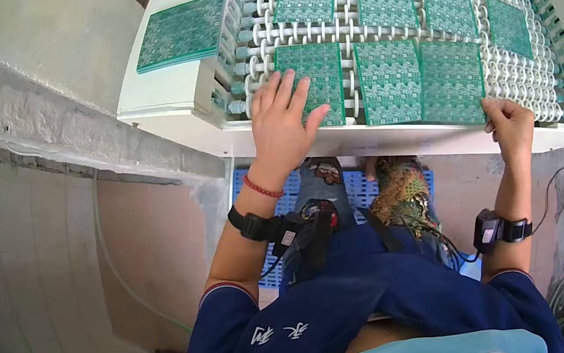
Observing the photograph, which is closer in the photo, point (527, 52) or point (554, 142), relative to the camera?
point (527, 52)

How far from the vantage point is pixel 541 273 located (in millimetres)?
981

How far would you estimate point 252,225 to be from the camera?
37.5 cm

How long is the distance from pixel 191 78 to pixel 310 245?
0.347m

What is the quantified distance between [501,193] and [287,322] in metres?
0.344

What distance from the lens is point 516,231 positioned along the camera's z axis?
0.876ft

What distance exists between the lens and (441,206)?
1001mm

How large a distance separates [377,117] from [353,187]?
3.069 ft

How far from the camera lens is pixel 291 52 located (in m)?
0.387

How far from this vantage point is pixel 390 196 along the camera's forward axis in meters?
0.613

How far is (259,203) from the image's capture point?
1.226 ft

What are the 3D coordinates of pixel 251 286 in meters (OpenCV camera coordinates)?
(-0.053, 0.172, 0.387)

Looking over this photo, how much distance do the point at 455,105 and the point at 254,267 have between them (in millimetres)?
393

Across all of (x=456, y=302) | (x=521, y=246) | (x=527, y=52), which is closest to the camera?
(x=456, y=302)

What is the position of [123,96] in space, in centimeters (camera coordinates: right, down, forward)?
(-24.9, -11.2, 33.9)

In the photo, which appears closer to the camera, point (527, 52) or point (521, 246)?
point (521, 246)

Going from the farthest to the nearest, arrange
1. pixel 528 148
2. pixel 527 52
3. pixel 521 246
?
pixel 527 52 → pixel 521 246 → pixel 528 148

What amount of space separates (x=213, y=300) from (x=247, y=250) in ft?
0.305

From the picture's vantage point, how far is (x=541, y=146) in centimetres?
51.8

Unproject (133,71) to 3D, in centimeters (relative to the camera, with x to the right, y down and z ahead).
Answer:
(-23.4, -14.9, 33.3)

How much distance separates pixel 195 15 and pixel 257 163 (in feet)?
0.773

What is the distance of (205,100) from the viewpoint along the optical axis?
0.347 m

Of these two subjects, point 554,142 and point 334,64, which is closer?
point 334,64
